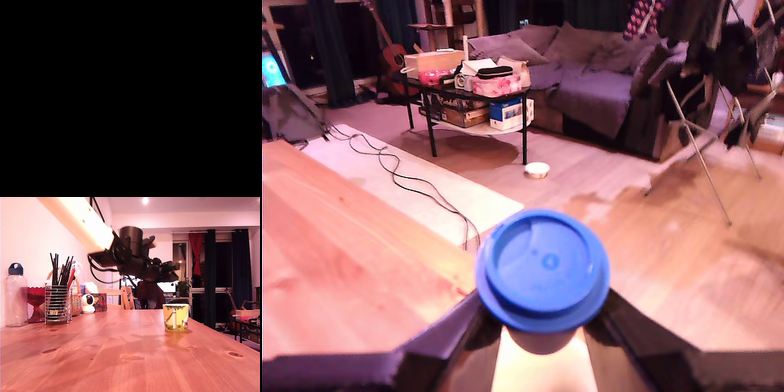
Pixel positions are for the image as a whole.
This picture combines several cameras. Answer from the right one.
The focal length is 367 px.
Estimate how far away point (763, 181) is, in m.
2.080
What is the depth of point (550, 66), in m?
2.989
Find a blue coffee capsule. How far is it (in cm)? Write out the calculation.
Position in the image: (542, 268)
Opposite edges: (475, 271), (609, 271)
Size in the image = 609 - 475 = 134 px
True size: about 3.6 cm
Depth = focal length * true size / size in the image = 367 * 3.6 / 134 = 9.9 cm
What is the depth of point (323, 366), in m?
0.056
